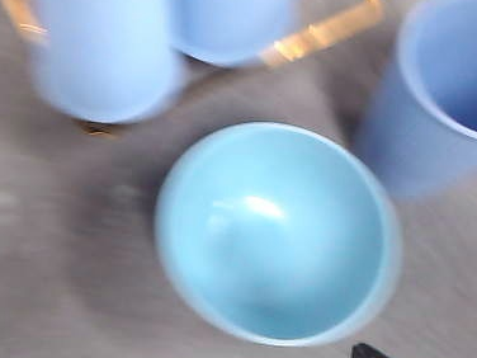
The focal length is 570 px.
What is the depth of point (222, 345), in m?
0.340
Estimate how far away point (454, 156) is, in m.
0.297
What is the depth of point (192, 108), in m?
0.389
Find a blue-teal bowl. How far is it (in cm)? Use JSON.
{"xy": [277, 232], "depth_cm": 34.6}
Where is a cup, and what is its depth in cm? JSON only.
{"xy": [105, 60], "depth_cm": 29.3}
